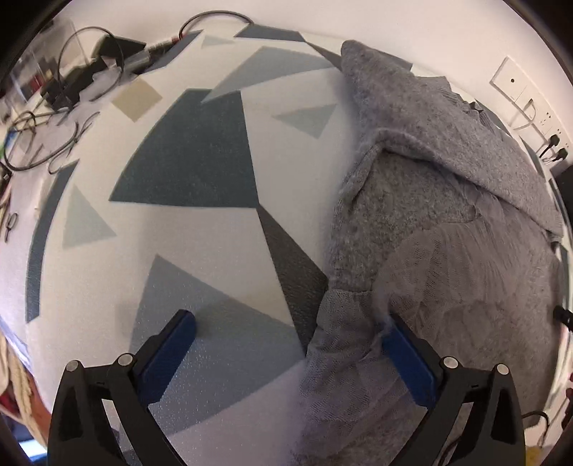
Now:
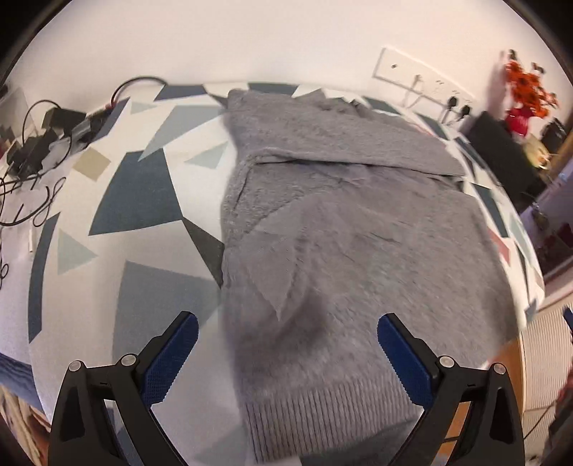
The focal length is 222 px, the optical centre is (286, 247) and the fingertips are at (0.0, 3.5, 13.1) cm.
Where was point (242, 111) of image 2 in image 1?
[363, 70]
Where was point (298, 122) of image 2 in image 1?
[431, 110]
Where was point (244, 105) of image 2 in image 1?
[366, 63]
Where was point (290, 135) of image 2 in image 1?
[425, 125]
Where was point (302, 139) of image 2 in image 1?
[438, 135]
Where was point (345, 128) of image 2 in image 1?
[477, 138]
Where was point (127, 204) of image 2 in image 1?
[174, 164]
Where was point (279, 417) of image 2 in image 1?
out of view
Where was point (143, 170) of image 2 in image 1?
[207, 117]
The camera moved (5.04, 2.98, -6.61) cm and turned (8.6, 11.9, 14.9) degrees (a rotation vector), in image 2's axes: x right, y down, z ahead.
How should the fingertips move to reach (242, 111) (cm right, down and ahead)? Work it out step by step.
In image 1: (363, 70)
Lens distortion: too large to triangulate
Depth by eye ≈ 25.0 cm
Right of the camera ≈ -5.8 cm
Down from the camera ≈ -18.0 cm
From the fingertips = (right, down, depth) - fingertips = (-5.8, -18.0, 25.0) - (0.0, 3.5, 13.1) = (-5.8, -21.5, 11.9) cm
Would the fingertips close on that exact spot? no
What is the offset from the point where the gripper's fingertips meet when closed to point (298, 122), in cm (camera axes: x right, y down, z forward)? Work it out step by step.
In image 1: (431, 110)
Lens distortion: too large to triangulate
Depth by eye ≈ 25.8 cm
Right of the camera ≈ 1.6 cm
Down from the camera ≈ -16.3 cm
From the fingertips = (right, down, depth) - fingertips = (1.6, -16.3, 25.8) - (0.0, 3.5, 13.1) = (1.6, -19.8, 12.7) cm
Would the fingertips close on that exact spot? no
